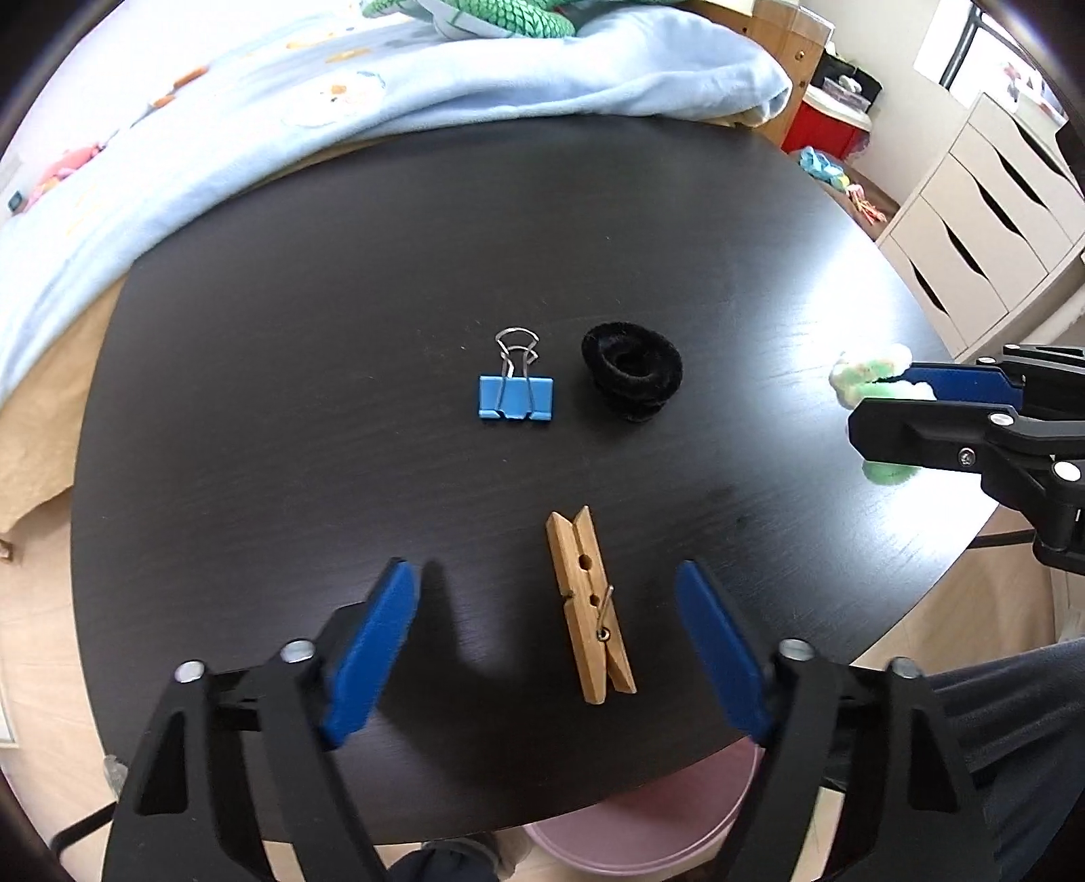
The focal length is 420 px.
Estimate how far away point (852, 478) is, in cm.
15.1
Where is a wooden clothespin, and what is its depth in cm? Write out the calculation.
Pixel: (574, 546)
Endpoints: (564, 610), (611, 600)
Size in the image = sqrt((611 - 564)**2 + (610 - 600)**2) = 48 px
Physical size ~ 1.4 cm
Distance from the camera = focal length * physical size / size in the image = 420 * 1.4 / 48 = 12.2 cm
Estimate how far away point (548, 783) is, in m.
0.106
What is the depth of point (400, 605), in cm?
9.9
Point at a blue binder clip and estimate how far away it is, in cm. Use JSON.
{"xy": [506, 396], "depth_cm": 14.5}
